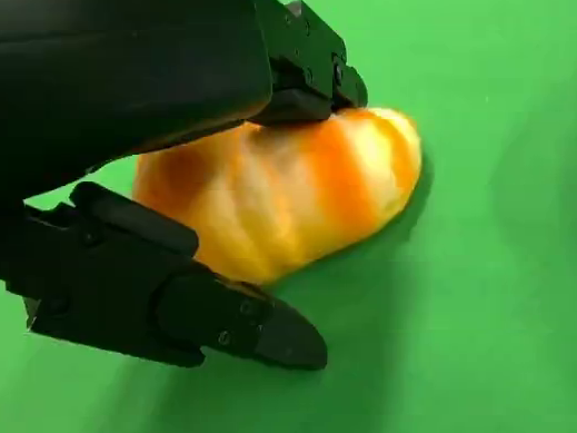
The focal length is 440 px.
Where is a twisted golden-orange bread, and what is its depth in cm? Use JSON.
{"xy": [278, 198], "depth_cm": 12.4}
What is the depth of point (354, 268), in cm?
13.8
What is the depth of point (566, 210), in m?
0.123
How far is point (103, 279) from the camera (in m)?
0.082
